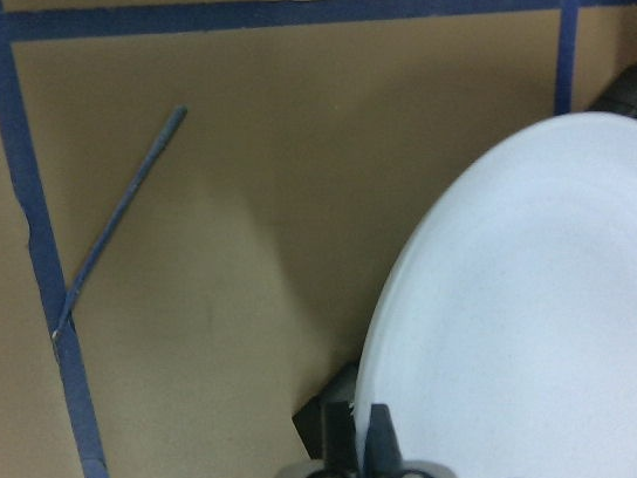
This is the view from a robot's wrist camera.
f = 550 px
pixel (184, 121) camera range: 21.6 cm
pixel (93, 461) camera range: 24.6 cm
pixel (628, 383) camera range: 22.1 cm
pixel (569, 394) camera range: 21.1 cm
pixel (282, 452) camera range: 27.4 cm
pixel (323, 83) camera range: 22.8 cm
